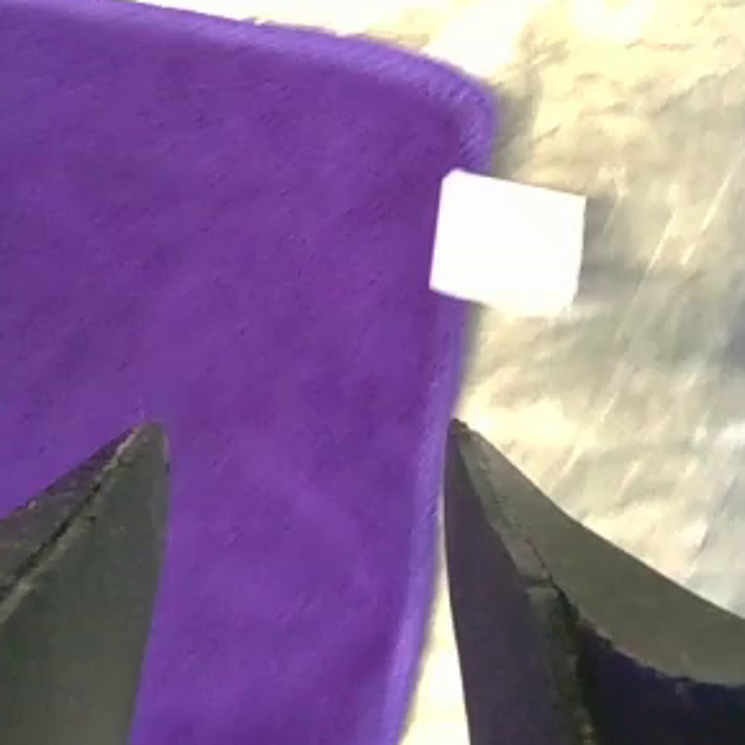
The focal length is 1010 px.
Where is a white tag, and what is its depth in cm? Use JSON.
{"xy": [509, 242], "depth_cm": 22.1}
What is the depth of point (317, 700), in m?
0.251
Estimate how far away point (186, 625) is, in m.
0.250
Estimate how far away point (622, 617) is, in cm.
7.8
